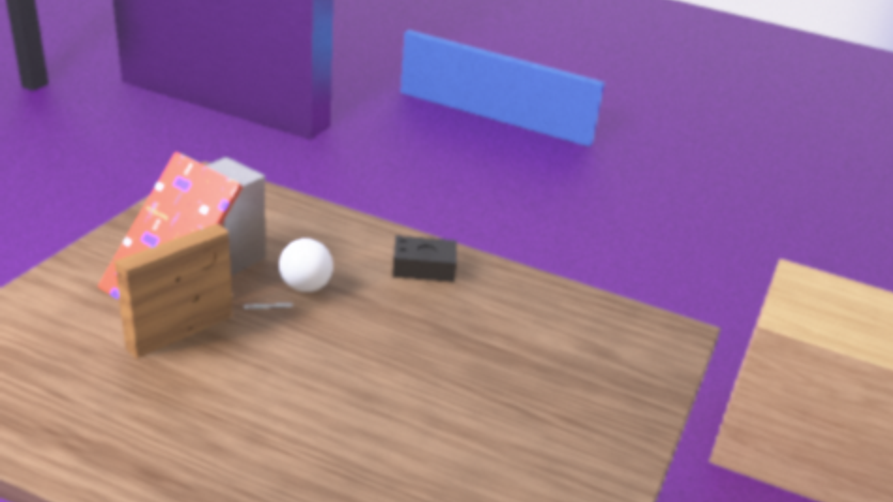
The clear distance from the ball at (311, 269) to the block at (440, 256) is 7.1 cm.
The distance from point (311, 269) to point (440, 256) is 15.6 cm.
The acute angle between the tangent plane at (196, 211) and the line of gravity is 45°.
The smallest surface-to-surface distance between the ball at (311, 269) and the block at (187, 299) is 6.6 cm.
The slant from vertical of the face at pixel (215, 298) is 0°.
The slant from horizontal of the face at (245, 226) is 90°.
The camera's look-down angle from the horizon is 32°.
